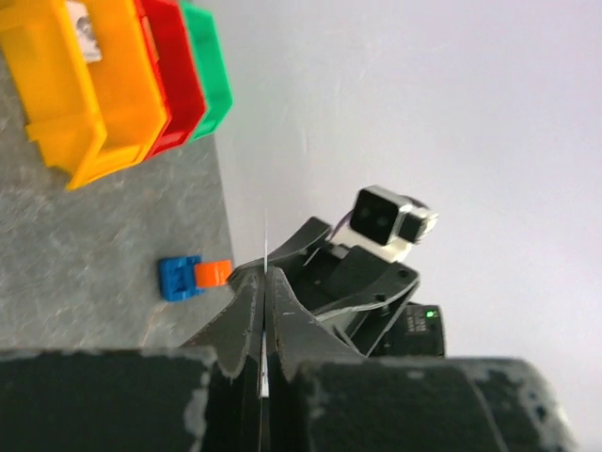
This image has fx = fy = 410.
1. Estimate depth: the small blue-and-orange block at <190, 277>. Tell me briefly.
Its depth is about 53.8cm.
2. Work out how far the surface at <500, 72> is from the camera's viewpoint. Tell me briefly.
It's about 68.2cm away.
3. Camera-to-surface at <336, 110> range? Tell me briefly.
74.2cm or so.
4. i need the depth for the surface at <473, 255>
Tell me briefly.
Depth: 73.0cm.
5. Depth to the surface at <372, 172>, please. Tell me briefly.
I'd say 74.3cm.
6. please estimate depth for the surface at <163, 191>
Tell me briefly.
Looks like 55.6cm.
